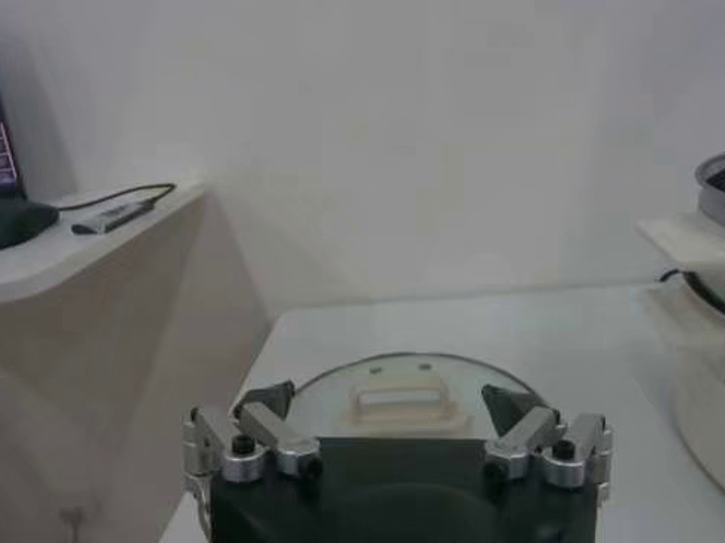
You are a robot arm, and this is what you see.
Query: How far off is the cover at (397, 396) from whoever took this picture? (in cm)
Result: 41.9
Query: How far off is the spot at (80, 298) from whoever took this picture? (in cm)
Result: 76.7
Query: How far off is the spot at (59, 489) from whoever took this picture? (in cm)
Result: 93.6
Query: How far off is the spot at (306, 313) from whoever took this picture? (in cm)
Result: 69.9
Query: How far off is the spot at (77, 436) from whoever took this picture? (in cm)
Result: 87.5
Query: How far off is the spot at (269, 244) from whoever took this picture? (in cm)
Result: 69.7
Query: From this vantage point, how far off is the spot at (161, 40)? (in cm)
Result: 61.4
